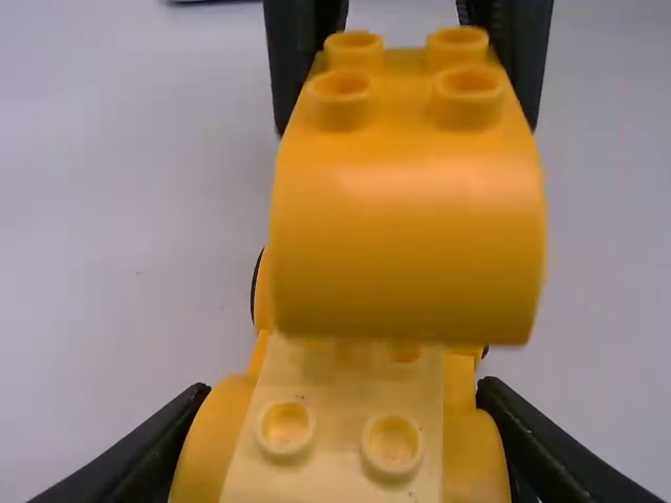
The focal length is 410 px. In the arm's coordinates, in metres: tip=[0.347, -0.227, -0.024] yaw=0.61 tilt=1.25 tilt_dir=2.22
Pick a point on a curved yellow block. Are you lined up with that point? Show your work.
Curved yellow block: at (409, 241)
Spot straight below the gripper: (346, 403)
Offset right in the image ≈ 0.014 m
Offset up in the image ≈ -0.005 m, ignoring height (the point only appears above the landing spot because of the viewpoint)
Image right, in the arm's axes = (cos(yaw), sin(yaw)) = (cos(0.61), sin(0.61)) = (0.820, 0.573)
Image up, in the arm's axes = (-sin(yaw), cos(yaw)) = (-0.573, 0.820)
Move = offset right × image right + offset up × image up = 0.014 × (0.820, 0.573) + (-0.005) × (-0.573, 0.820) = (0.014, 0.004) m
Target = tip + move = (0.347, -0.227) + (0.014, 0.004) = (0.361, -0.223) m
Distance to move = √(0.014² + 0.004²) = 0.015 m
Lined up (within 0.02 m)? 0.015 < 0.02, so yes
